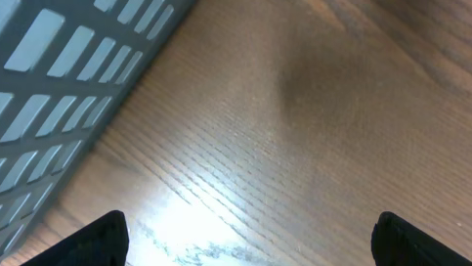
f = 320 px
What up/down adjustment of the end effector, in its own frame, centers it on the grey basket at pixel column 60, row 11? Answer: up by 5.6 centimeters
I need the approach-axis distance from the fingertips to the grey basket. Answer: 5.4 centimeters
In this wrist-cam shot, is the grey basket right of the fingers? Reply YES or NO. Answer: NO
